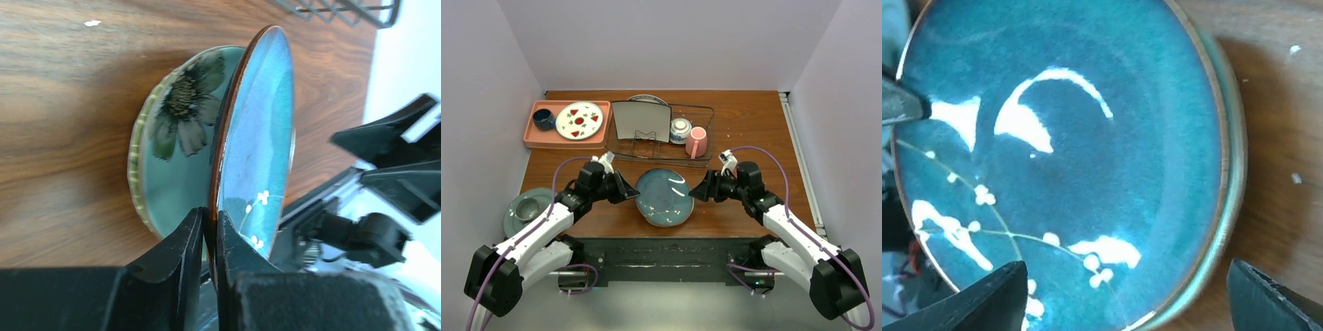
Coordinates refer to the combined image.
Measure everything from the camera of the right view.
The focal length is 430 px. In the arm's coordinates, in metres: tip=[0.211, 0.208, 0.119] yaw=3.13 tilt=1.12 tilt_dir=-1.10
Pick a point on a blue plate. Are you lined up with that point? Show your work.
Blue plate: at (1062, 137)
Spot straight below the gripper: (1222, 258)
Gap right in the image ≈ -0.096 m
Gap up in the image ≈ 0.067 m
Image right, in the arm's axes = (cos(yaw), sin(yaw)) = (cos(3.13), sin(3.13)) = (-1.000, 0.012)
Image up, in the arm's axes = (-sin(yaw), cos(yaw)) = (-0.012, -1.000)
Move = gap right × image right + gap up × image up = -0.096 × (-1.000, 0.012) + 0.067 × (-0.012, -1.000) = (0.095, -0.068) m
Target = tip + move = (0.211, 0.208) + (0.095, -0.068) = (0.306, 0.140) m
Length of the move = √(0.095² + (-0.068)²) = 0.117 m
Lined up (within 0.02 m)? 0.117 ≥ 0.02, so no
